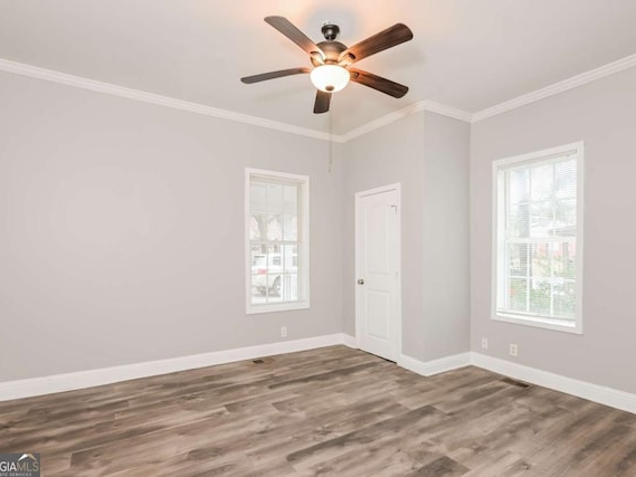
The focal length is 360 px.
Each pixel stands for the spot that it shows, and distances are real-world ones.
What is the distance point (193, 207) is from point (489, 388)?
362cm

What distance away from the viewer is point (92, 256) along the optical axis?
3606 millimetres

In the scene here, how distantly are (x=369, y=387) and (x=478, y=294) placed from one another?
1712 mm

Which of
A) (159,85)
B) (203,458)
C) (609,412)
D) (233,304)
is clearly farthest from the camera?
(233,304)

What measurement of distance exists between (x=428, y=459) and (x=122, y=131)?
399cm

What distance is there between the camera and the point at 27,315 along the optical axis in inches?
131

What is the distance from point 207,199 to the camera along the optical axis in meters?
4.22

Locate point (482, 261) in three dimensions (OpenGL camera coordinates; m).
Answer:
(1.90, -0.27, -4.16)

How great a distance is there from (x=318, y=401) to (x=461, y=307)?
204cm

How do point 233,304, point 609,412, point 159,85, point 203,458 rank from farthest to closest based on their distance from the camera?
point 233,304 → point 159,85 → point 609,412 → point 203,458

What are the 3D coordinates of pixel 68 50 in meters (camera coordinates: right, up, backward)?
(-2.07, 1.56, -3.06)

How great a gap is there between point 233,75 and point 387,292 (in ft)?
9.64

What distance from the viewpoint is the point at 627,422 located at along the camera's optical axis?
276 centimetres

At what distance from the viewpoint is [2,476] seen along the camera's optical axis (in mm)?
2179

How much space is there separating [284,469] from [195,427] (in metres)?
0.91

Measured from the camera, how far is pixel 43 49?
10.0ft

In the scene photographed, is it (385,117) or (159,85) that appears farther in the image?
(385,117)

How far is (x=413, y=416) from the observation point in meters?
2.93

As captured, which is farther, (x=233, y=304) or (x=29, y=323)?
(x=233, y=304)

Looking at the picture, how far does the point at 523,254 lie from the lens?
12.7 ft

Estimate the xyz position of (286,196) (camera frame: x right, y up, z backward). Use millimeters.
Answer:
(-422, 576, -4945)

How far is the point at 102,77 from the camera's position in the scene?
11.5 feet

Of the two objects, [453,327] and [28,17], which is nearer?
[28,17]
